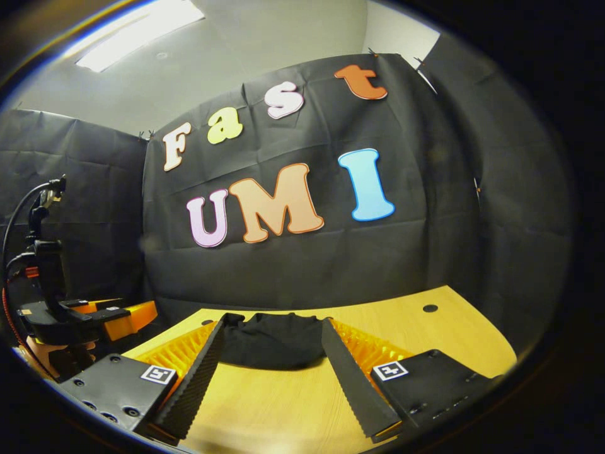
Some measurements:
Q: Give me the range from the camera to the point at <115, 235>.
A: 0.846 meters
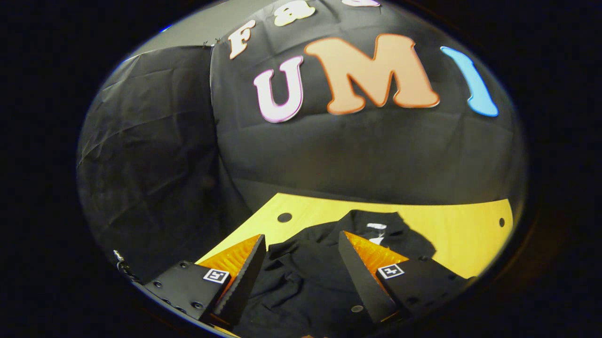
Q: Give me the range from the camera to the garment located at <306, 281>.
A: 0.271 meters
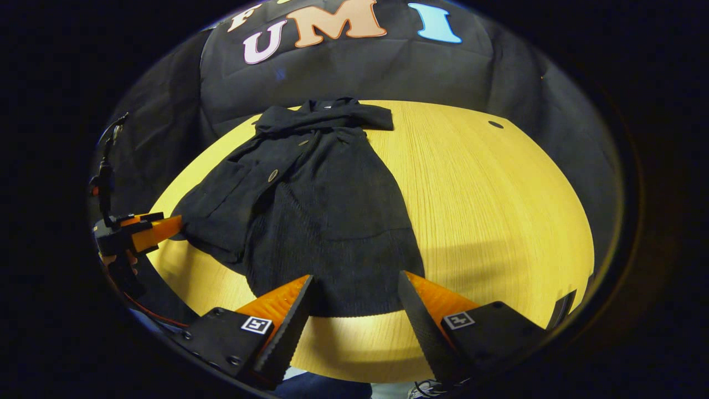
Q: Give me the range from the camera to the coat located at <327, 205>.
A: 0.199 meters
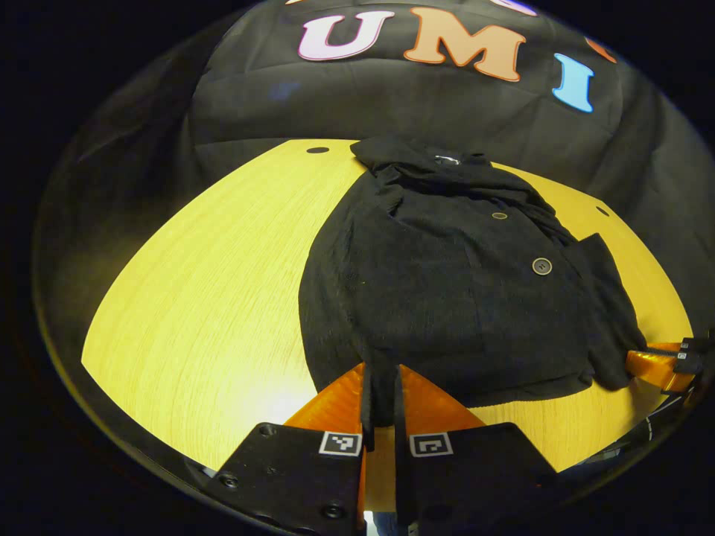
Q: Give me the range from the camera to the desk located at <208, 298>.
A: 0.169 meters
